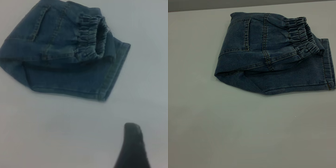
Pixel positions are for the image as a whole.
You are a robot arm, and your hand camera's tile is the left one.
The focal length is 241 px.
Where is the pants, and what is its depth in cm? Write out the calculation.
Location: (54, 68)
Opposite edges: (15, 27), (119, 72)
Apparent size = sqrt((119 - 15)**2 + (72 - 27)**2) = 113 px
Real size ~ 28.0 cm
Distance from the camera = focal length * real size / apparent size = 241 * 28.0 / 113 = 59.7 cm
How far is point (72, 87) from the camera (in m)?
0.53
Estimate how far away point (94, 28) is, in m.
0.55
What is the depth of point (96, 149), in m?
0.46
